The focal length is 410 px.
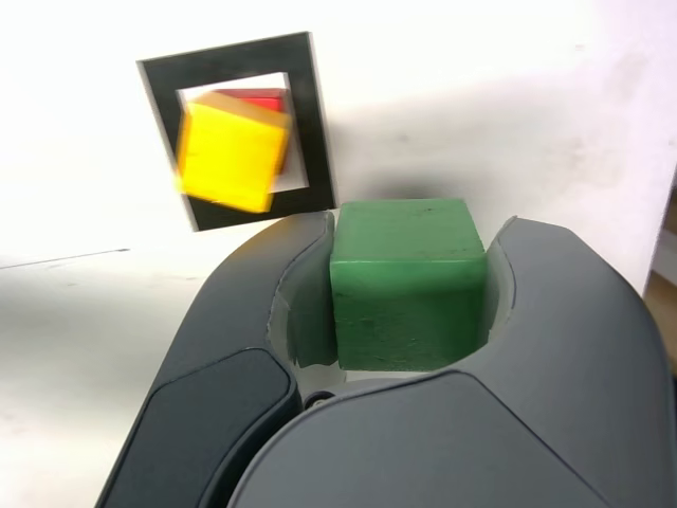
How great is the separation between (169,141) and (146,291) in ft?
0.370

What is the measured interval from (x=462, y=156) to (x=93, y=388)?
1.112ft

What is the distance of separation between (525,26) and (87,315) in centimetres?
34.7

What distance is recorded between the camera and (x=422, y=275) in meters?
0.102

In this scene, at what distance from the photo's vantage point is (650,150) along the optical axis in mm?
267

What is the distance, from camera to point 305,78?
9.32 inches

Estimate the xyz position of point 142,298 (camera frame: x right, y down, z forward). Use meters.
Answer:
(-0.141, 0.032, 0.300)

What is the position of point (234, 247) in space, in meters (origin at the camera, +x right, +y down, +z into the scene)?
(-0.070, -0.005, 0.285)

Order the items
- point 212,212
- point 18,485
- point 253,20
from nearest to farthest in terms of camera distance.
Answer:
point 253,20
point 212,212
point 18,485

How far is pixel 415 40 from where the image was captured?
0.756ft

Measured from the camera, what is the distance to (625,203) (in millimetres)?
283

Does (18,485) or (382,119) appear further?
(18,485)

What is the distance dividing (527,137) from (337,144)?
120 mm

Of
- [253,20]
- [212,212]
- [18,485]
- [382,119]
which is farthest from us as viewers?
[18,485]

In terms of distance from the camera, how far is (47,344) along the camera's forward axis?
315 millimetres

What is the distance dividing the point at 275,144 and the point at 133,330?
0.216 meters

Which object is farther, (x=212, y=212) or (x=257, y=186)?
(x=212, y=212)

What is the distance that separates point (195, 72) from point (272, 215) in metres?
0.096

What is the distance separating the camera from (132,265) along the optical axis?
0.287 m

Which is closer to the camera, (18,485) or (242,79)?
(242,79)

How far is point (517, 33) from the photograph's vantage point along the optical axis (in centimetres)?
23.1

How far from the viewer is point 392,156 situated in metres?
0.261

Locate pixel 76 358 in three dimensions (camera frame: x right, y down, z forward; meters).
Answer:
(-0.204, 0.082, 0.322)
